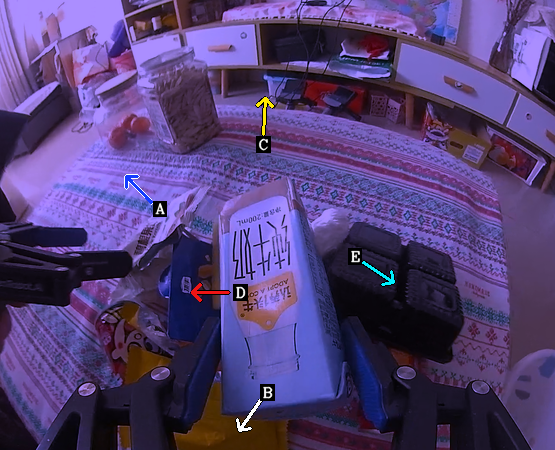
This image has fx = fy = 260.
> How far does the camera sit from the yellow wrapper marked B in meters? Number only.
0.129
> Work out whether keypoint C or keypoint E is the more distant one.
keypoint C
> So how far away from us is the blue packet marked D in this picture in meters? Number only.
0.176
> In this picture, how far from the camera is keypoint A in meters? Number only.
0.347
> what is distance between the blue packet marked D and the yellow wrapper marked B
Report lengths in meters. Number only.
0.100
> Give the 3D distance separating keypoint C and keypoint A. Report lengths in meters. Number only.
0.943
